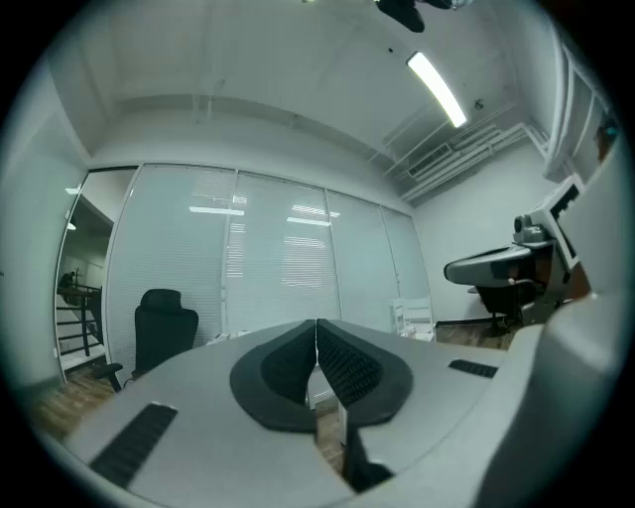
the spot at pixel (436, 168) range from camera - 87.1 in
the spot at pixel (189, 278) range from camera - 38.5 in
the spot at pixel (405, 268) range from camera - 92.9 in
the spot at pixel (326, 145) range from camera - 92.3 in
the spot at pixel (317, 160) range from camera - 81.8 in
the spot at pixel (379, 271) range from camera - 78.9 in
